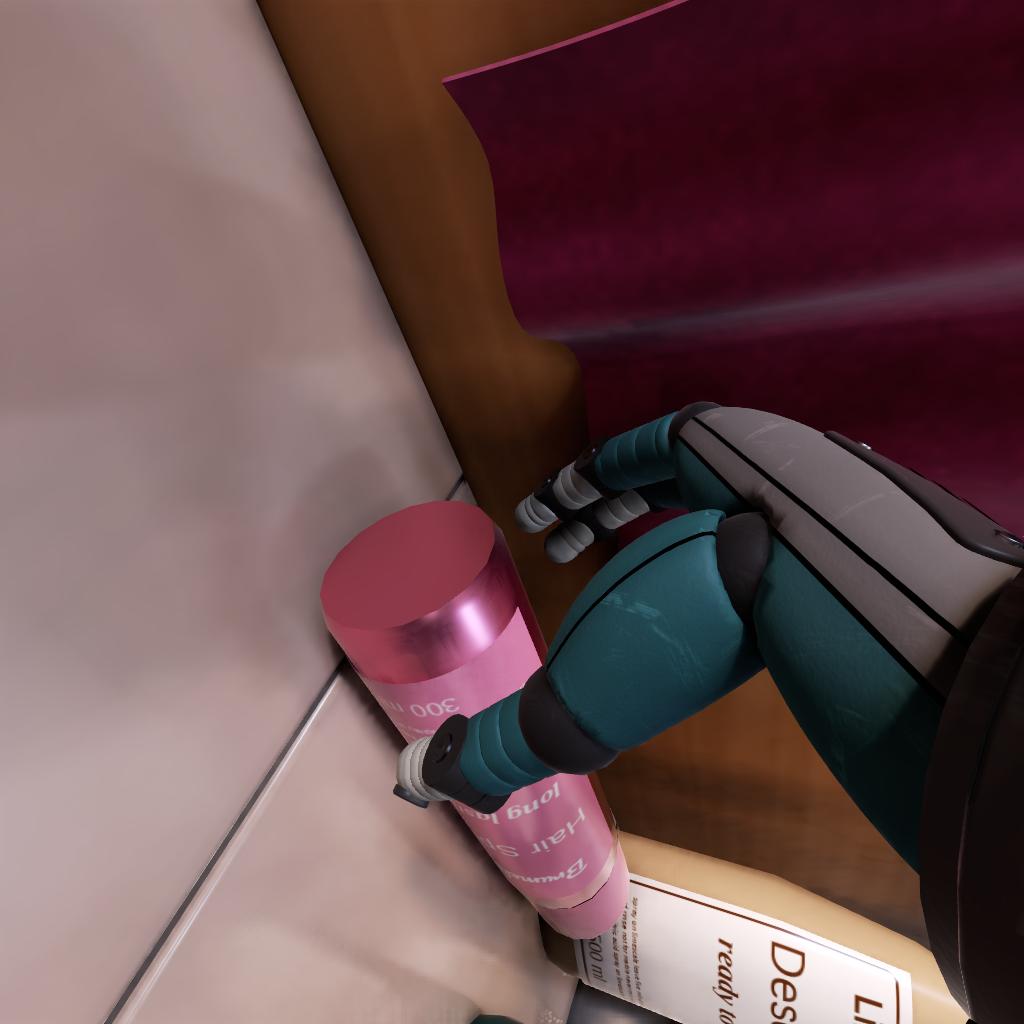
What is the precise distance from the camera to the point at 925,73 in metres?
0.087

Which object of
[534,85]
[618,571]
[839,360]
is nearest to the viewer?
[618,571]

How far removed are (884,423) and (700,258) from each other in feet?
0.217

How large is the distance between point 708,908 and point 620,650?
24.6 cm

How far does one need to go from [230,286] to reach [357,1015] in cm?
21.0

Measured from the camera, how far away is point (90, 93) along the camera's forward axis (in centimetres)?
10.3

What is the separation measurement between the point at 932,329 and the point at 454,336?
12.5 cm

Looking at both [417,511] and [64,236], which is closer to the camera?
[64,236]

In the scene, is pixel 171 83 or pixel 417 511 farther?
pixel 417 511

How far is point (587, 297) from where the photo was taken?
0.123 meters

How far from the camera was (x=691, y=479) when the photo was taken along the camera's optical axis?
0.318 ft

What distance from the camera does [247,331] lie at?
13.3 cm

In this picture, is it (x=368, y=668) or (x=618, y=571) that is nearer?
(x=618, y=571)

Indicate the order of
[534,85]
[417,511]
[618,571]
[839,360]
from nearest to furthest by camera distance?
[618,571] → [534,85] → [839,360] → [417,511]

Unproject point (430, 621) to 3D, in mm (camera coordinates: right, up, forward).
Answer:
(-19, -25, 128)

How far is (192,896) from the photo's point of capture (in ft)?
0.408

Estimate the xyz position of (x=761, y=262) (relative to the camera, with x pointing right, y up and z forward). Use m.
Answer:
(0.048, 0.048, 0.106)

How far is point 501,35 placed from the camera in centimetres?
12.1

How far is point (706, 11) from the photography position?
3.38 inches

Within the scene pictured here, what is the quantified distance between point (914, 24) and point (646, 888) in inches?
12.20

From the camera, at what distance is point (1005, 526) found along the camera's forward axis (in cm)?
14.5

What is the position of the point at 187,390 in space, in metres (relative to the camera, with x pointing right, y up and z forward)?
(-0.070, 0.026, 0.120)

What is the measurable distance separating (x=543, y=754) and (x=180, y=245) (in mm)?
125
